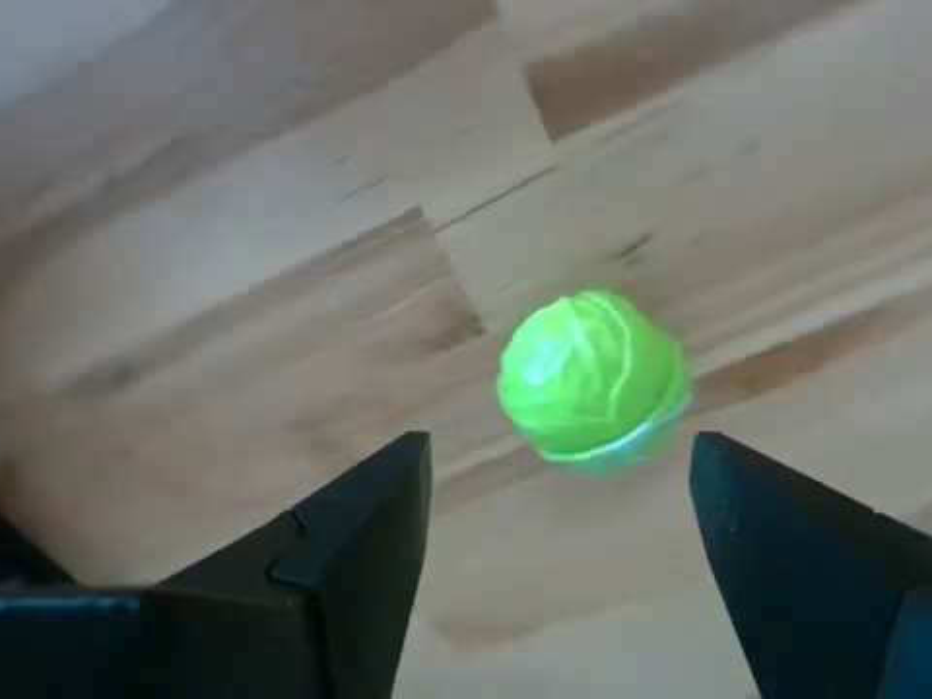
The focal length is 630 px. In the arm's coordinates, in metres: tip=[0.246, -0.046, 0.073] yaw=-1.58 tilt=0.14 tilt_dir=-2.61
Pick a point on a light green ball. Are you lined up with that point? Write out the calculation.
Light green ball: at (593, 387)
Going straight down, the gripper lands at: (540, 323)
Offset right in the image ≈ 0.012 m
Offset up in the image ≈ -0.012 m
Image right, in the arm's axes = (cos(yaw), sin(yaw)) = (cos(-1.58), sin(-1.58)) = (-0.009, -1.000)
Image up, in the arm's axes = (-sin(yaw), cos(yaw)) = (1.000, -0.009)
Move = offset right * image right + offset up * image up = 0.012 * (-0.009, -1.000) + (-0.012) * (1.000, -0.009) = (-0.012, -0.012) m
New position = tip + move = (0.246, -0.046) + (-0.012, -0.012) = (0.234, -0.058) m
Length of the move = sqrt((-0.012)^2 + (-0.012)^2) = 0.017 m
Lined up (within 0.02 m)? 0.017 < 0.02, so yes
